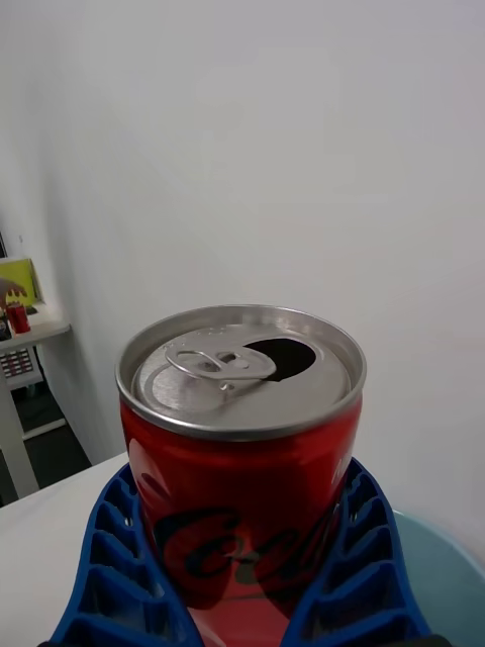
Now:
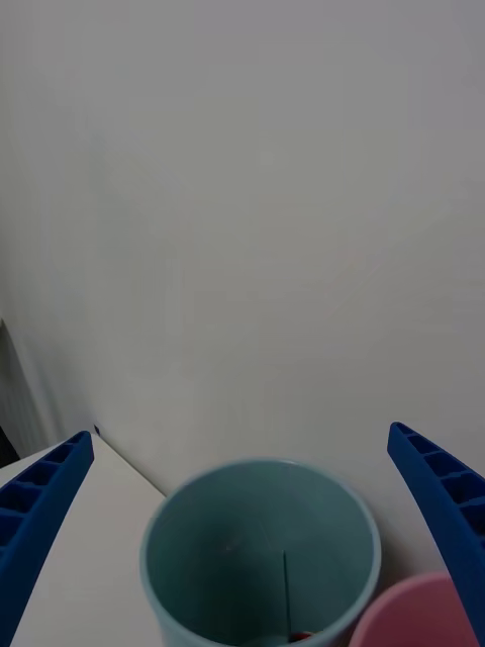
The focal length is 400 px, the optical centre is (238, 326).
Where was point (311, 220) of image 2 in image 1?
[421, 237]
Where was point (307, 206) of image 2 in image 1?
[416, 220]
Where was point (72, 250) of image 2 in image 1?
[138, 261]
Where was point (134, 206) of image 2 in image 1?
[205, 219]
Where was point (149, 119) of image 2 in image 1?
[222, 127]
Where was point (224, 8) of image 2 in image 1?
out of view
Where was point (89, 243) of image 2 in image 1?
[156, 255]
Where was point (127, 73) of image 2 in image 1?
[199, 79]
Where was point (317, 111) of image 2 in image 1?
[434, 107]
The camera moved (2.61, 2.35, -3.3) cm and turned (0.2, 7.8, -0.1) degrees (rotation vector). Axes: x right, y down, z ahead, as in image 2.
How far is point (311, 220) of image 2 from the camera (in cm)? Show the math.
In image 1: (421, 237)
Lens distortion: small
Corrected for the turn = (421, 237) rotated by (-0.2, -7.8, 0.1) degrees = (359, 243)
Disparity in x = 359 - 311 = 48 px
Pixels from centre = 359 - 238 = 121 px
Depth = (focal length × move right - pixels from centre × move ahead) / disparity = (400 × 2.61 - 121 × (-3.3)) / 48 = (1044 - (-399.3)) / 48 = 1443.3 / 48 = 30.1 cm
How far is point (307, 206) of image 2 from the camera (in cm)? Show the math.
In image 1: (416, 220)
Lens distortion: small
Corrected for the turn = (416, 220) rotated by (-0.2, -7.8, 0.1) degrees = (354, 227)
Disparity in x = 354 - 307 = 47 px
Pixels from centre = 354 - 238 = 116 px
Depth = (focal length × move right - pixels from centre × move ahead) / disparity = (400 × 2.61 - 116 × (-3.3)) / 47 = (1044 - (-382.8)) / 47 = 1426.8 / 47 = 30.4 cm
